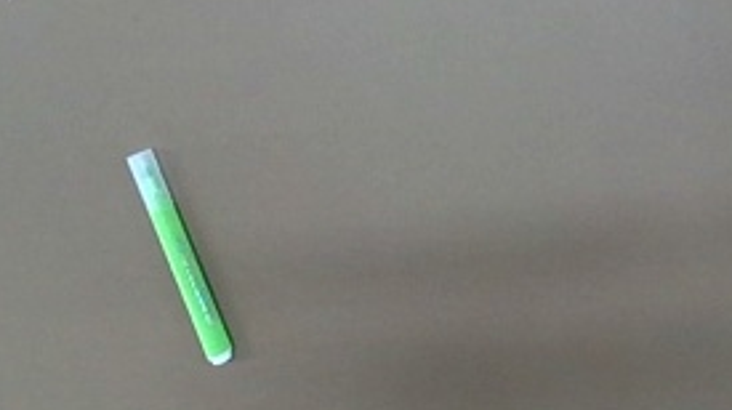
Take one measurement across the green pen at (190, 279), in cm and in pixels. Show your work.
Physical size ≈ 13.2 cm
Edge pixels: (139, 153), (225, 363)
Size in pixels = sqrt((225 - 139)^2 + (363 - 153)^2) = 227 px
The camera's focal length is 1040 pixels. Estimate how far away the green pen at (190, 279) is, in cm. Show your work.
Depth = focal length * physical size / size in pixels = 1040 * 13.2 / 227 = 60.5 cm
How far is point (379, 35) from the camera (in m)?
0.576
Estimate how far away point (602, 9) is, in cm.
56.3
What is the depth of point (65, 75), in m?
0.596
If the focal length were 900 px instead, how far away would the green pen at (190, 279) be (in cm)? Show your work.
Depth = focal length * physical size / size in pixels = 900 * 13.2 / 227 = 52.3 cm
